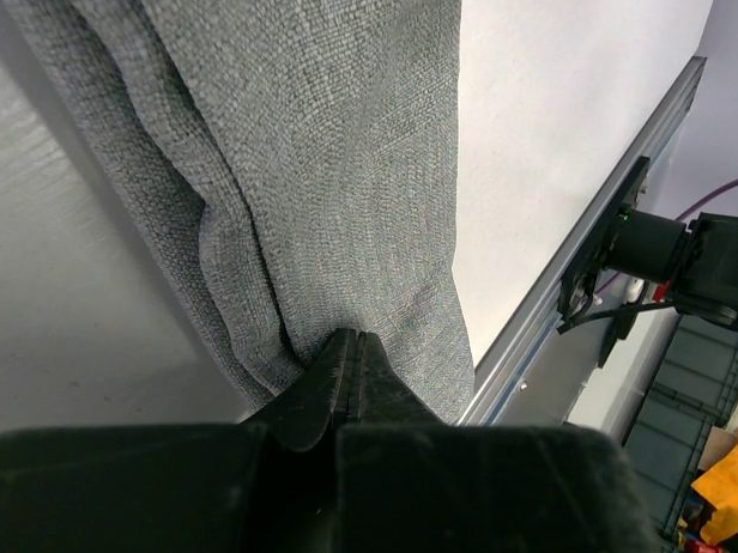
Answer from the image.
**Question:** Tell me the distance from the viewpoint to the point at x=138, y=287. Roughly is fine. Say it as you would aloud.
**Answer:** four inches

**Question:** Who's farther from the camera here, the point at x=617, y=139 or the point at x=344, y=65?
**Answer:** the point at x=617, y=139

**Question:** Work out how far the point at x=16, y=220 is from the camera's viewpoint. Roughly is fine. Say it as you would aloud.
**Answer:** three inches

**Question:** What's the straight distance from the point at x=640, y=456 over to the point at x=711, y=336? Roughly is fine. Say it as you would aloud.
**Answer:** twenty-seven inches

